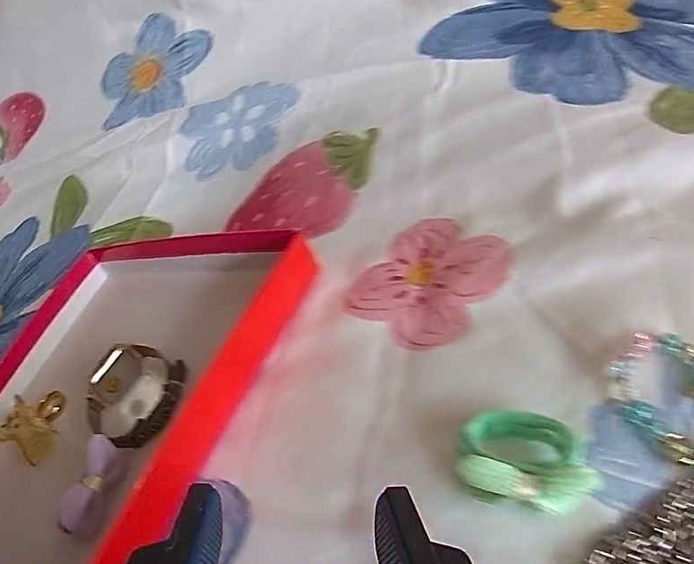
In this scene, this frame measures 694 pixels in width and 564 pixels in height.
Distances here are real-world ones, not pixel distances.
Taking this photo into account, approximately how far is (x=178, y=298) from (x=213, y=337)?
56 mm

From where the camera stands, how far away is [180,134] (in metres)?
0.46

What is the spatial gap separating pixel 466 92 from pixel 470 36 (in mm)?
85

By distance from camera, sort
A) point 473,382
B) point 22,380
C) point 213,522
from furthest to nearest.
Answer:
point 22,380, point 473,382, point 213,522

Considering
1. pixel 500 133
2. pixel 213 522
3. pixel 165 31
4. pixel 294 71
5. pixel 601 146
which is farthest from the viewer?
pixel 165 31

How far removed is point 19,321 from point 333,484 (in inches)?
13.07

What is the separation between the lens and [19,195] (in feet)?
1.80

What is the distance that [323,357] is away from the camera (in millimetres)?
252

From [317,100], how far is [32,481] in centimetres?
33.9

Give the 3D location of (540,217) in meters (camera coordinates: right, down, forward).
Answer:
(0.094, -0.033, 0.254)

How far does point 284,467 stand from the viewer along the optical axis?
8.43 inches

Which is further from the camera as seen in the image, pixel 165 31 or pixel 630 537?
pixel 165 31

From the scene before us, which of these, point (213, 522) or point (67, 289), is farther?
point (67, 289)

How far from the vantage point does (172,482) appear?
21.0 cm

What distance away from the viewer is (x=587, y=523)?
156 mm

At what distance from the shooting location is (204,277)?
0.33 meters

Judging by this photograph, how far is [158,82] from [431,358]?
433 mm

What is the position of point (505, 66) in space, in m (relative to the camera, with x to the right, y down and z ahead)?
(0.116, -0.158, 0.364)

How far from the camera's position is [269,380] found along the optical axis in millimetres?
254

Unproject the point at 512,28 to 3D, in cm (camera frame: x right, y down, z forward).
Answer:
(13.5, -20.5, 39.2)

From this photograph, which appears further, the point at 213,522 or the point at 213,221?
the point at 213,221

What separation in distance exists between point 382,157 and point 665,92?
19.2 cm

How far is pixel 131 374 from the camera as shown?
11.55 inches
